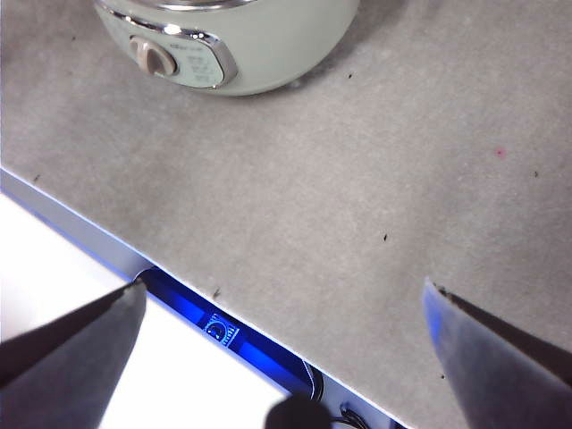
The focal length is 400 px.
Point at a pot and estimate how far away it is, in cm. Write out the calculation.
Position in the image: (268, 44)
Edges: (121, 48), (332, 48)
Span in the image = 332 - 121 = 211 px
Real span ~ 18.5 cm
Depth = focal length * real span / span in the image = 400 * 18.5 / 211 = 35.1 cm
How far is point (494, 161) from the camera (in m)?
0.372
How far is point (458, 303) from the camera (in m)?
0.115
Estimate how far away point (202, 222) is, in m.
0.383
